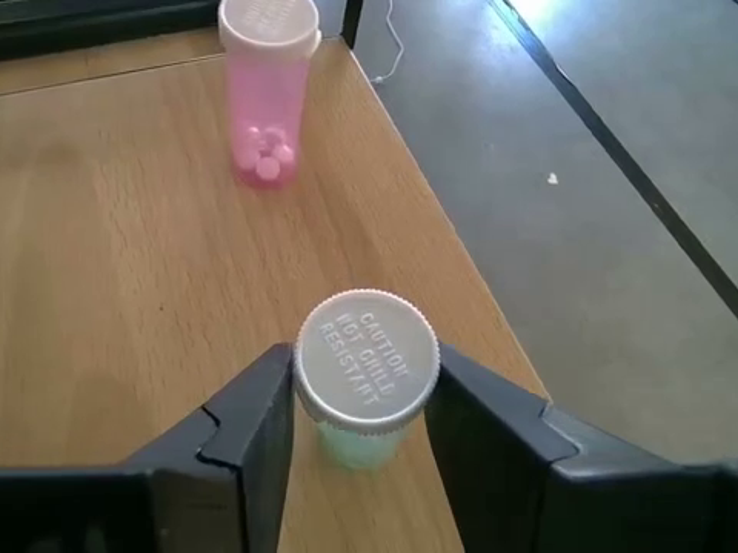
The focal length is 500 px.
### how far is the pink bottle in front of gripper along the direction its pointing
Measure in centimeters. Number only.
4.4

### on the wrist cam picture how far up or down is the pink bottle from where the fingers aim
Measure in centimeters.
7.1 up

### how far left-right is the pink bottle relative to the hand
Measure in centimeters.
2.3 to the left

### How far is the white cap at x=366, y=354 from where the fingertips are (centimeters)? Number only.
2.0

